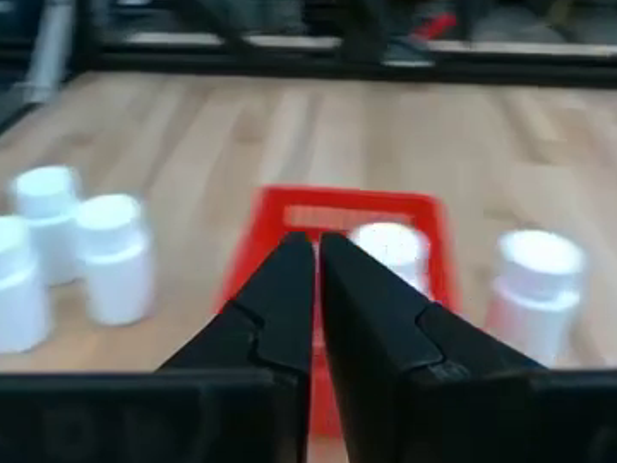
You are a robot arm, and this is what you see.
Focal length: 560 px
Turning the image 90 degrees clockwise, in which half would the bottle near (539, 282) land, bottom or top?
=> bottom
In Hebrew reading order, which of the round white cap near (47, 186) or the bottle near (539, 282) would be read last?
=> the round white cap
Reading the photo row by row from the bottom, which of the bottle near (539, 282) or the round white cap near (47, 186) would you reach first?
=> the bottle
